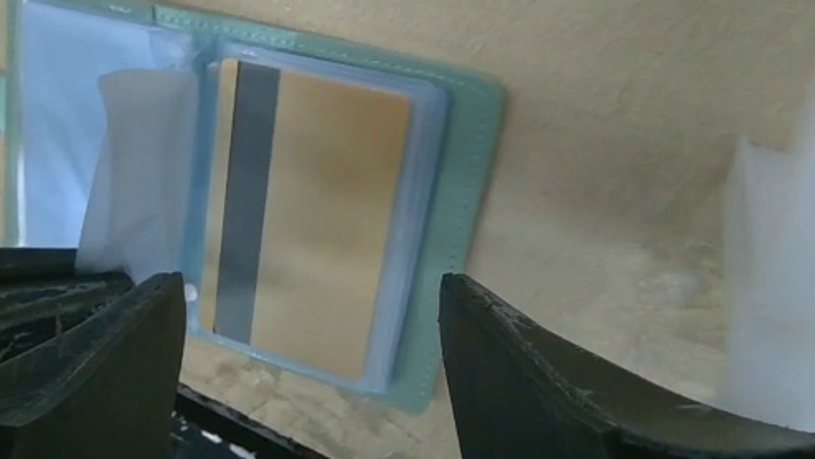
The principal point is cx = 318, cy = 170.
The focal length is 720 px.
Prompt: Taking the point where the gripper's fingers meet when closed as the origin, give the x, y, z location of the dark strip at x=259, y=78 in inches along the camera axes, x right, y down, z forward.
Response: (-0.6, -2.1, 2.4)

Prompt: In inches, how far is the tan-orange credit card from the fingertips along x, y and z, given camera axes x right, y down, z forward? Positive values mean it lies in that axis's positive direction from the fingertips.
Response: (0.0, -1.5, 2.3)

